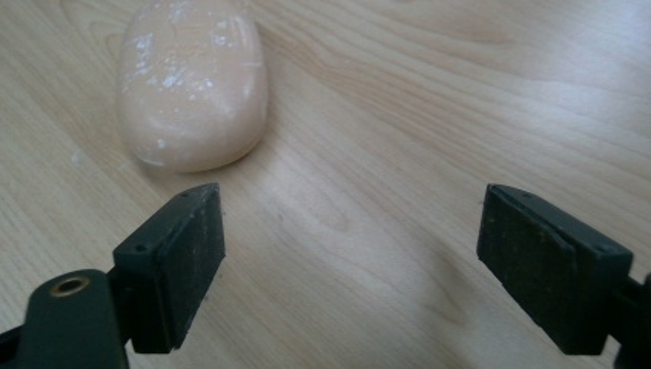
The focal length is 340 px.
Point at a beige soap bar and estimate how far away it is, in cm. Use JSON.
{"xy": [192, 89], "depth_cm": 11.5}
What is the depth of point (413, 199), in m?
0.12
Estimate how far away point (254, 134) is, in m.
0.12
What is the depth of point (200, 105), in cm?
11.4
